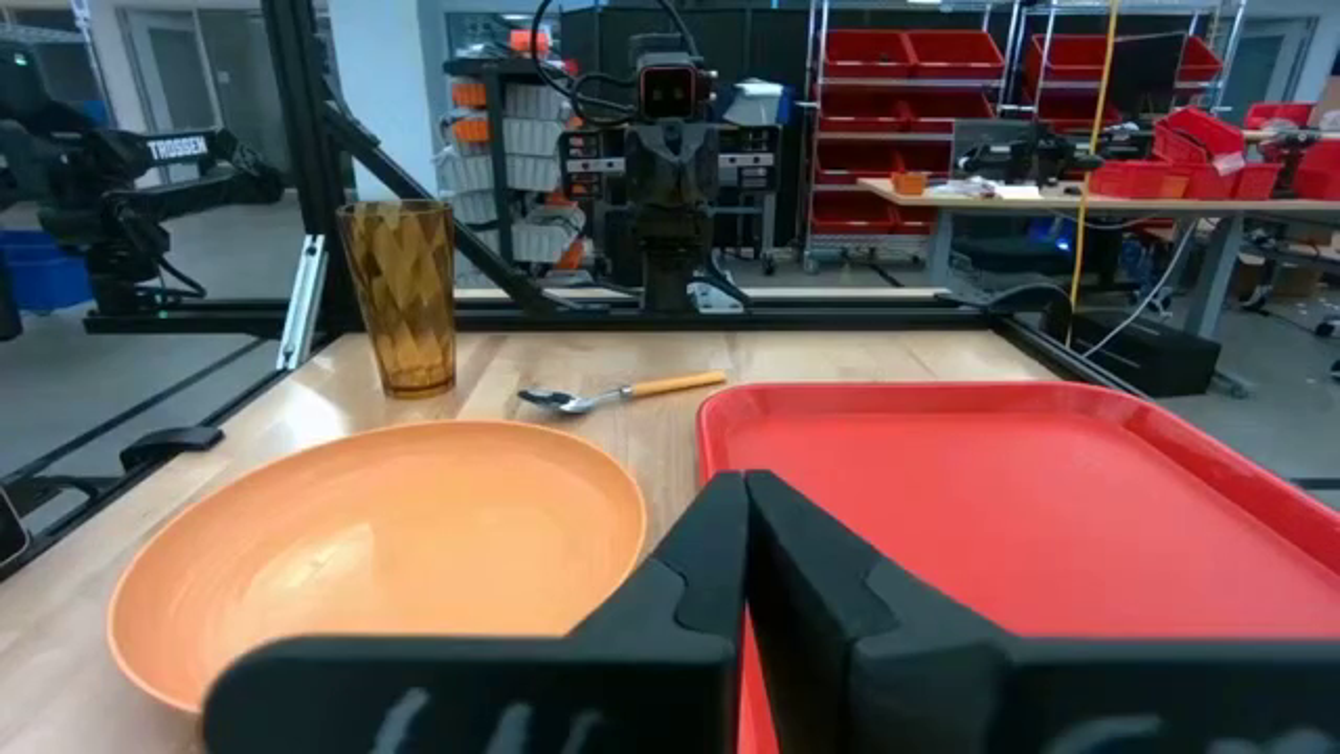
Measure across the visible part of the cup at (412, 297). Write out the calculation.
Real span ≈ 6.9 cm
Edges: (362, 301), (452, 295)
Span in pixels = sqrt((452 - 362)^2 + (301 - 295)^2) = 90 px
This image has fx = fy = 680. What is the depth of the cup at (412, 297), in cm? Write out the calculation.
Depth = focal length * real span / span in pixels = 680 * 6.9 / 90 = 52.1 cm
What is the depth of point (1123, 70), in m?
3.047
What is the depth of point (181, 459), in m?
0.470
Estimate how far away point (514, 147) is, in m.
2.469
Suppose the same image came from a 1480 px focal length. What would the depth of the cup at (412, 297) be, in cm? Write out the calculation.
Depth = focal length * real span / span in pixels = 1480 * 6.9 / 90 = 113.5 cm
